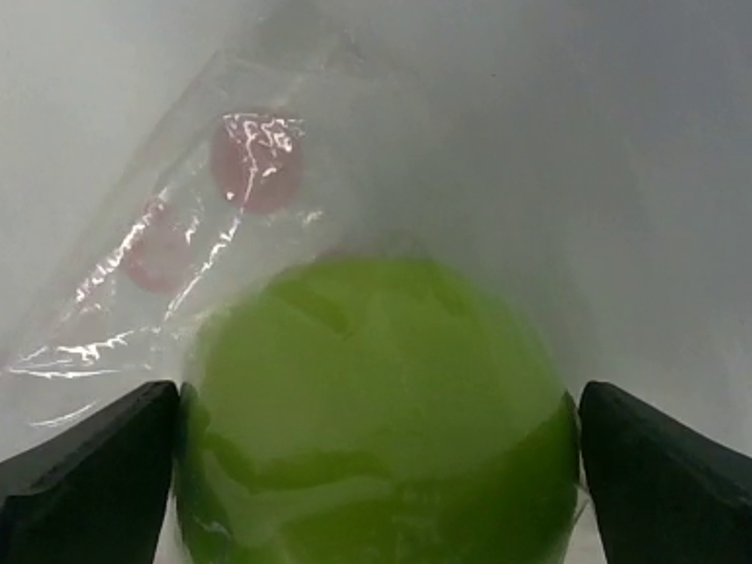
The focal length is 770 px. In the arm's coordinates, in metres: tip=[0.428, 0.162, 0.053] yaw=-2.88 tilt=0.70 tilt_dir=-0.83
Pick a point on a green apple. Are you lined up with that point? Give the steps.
Green apple: pixel (375, 480)
Where the gripper would land if it went straight down: (376, 402)
Gap right in the picture ≈ 0.009 m
Gap up in the picture ≈ -0.004 m
Picture right, in the arm's axes = (cos(yaw), sin(yaw)) = (cos(-2.88), sin(-2.88)) = (-0.966, -0.259)
Picture up, in the arm's axes = (-sin(yaw), cos(yaw)) = (0.259, -0.966)
Move = gap right × picture right + gap up × picture up = 0.009 × (-0.966, -0.259) + (-0.004) × (0.259, -0.966) = (-0.010, 0.002) m
New position = tip + move = (0.428, 0.162) + (-0.010, 0.002) = (0.418, 0.164) m
Length of the move = √((-0.010)² + 0.002²) = 0.010 m
Lined up (within 0.02 m)? 0.010 < 0.02, so yes
